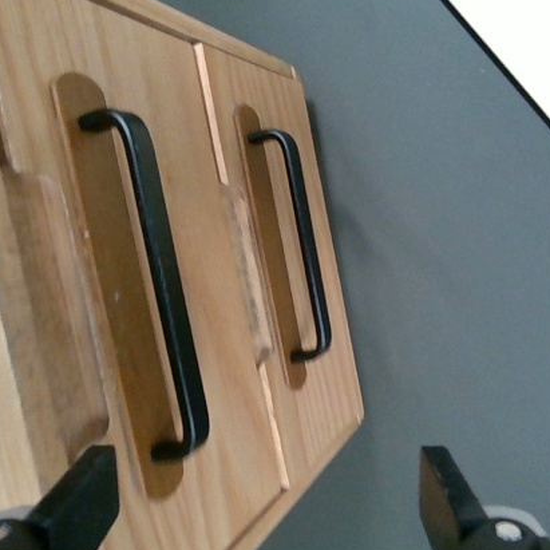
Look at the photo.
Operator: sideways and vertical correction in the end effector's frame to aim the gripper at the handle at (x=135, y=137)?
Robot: Left: 0.062 metres, up: 0.106 metres
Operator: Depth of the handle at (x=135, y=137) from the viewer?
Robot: 0.229 metres
